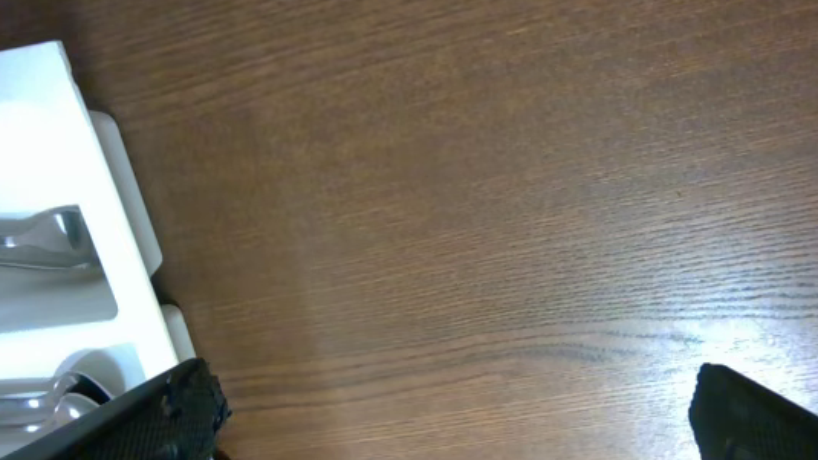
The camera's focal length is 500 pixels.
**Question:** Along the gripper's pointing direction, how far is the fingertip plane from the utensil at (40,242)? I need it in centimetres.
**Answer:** Roughly 15.3 cm ahead of the tips.

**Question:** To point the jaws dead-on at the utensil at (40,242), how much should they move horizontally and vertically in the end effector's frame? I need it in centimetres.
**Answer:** You'd move 21.8 cm to the left and 5.4 cm down.

